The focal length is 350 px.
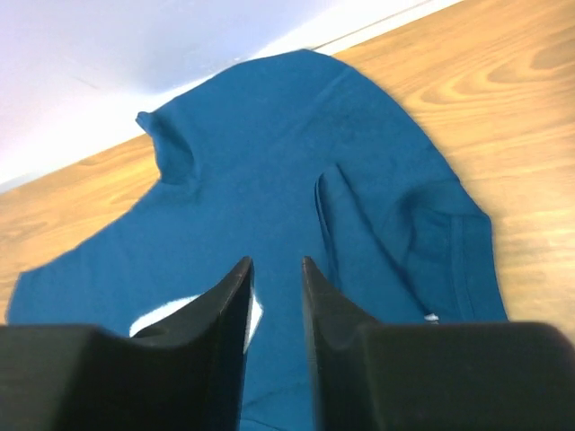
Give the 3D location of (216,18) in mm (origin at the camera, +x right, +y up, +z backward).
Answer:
(-58, 157, -275)

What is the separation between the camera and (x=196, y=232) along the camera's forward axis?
1.122ft

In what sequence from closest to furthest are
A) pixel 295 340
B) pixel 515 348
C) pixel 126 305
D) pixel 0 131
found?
pixel 515 348, pixel 295 340, pixel 126 305, pixel 0 131

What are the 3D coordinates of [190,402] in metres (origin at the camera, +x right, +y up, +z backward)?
(-0.018, -0.033, -0.062)

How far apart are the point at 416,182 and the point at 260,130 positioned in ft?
0.484

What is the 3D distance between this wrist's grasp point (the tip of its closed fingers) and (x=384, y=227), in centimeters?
11.7

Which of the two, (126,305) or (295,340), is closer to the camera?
(295,340)

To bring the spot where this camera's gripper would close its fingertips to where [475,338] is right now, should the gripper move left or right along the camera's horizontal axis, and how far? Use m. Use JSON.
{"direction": "right", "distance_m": 0.023}

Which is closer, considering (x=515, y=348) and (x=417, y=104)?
(x=515, y=348)

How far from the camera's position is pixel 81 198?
0.458 metres

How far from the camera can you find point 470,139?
0.228 m

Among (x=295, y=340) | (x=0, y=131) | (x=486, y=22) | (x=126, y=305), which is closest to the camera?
(x=486, y=22)

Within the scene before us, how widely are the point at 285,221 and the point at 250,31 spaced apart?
16.2 cm

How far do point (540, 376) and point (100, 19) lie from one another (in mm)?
331

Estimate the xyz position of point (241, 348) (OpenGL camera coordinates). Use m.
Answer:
(-0.016, -0.043, -0.114)

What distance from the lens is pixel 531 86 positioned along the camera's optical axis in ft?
0.698

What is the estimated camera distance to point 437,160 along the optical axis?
0.223 meters

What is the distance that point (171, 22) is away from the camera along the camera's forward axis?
27.6cm

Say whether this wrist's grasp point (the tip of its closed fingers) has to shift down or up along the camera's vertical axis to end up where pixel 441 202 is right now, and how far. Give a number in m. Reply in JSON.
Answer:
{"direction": "up", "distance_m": 0.029}

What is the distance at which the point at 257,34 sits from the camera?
29.8cm

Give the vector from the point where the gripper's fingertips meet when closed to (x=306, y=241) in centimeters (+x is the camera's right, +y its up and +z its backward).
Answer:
(1.9, 0.0, -13.0)

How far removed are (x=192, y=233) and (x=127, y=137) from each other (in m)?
0.166

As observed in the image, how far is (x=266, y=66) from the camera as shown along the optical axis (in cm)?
31.3

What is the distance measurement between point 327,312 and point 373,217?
173 millimetres

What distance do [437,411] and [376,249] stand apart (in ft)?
0.727

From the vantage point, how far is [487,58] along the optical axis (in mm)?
227
